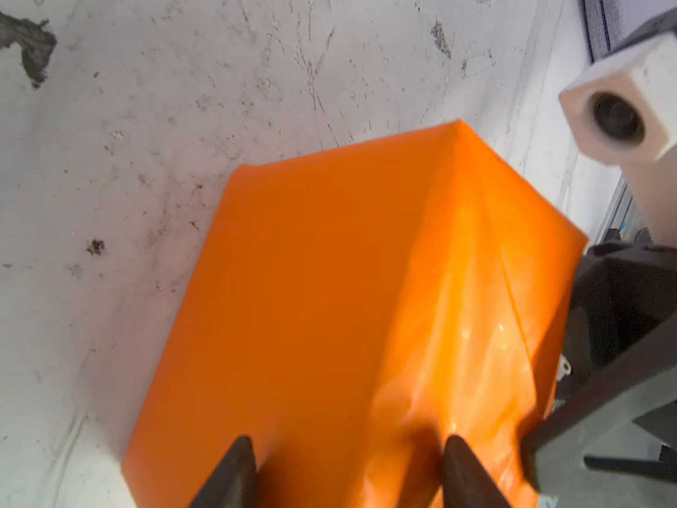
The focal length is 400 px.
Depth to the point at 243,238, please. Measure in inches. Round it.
6 in.

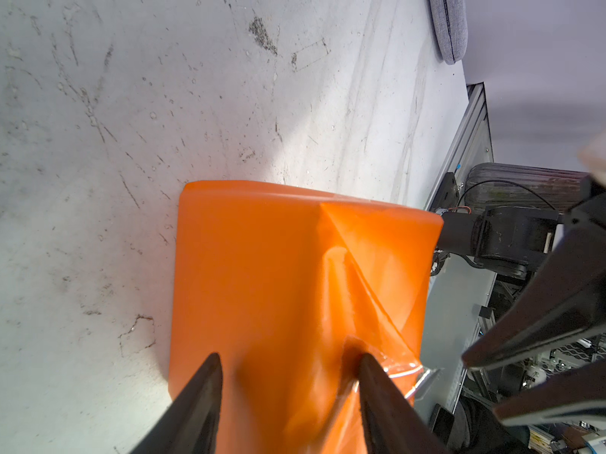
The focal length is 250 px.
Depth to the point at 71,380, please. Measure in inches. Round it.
5 in.

